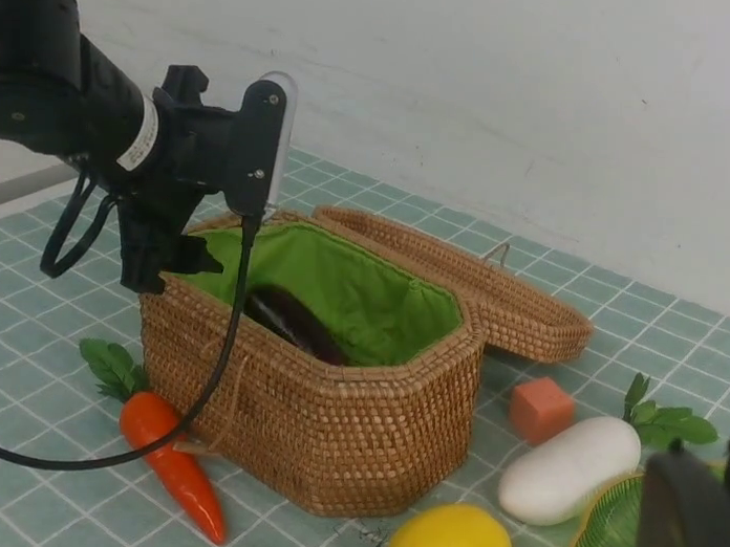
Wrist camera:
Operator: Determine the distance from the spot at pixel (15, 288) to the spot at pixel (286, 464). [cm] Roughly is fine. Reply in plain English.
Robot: The spot at pixel (15, 288) and the spot at pixel (286, 464) sit about 41 cm from each other.
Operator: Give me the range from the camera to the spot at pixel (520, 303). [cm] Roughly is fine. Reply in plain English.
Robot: The camera is separated from the spot at pixel (520, 303) by 82 cm.
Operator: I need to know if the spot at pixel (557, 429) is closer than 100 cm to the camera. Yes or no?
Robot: Yes.
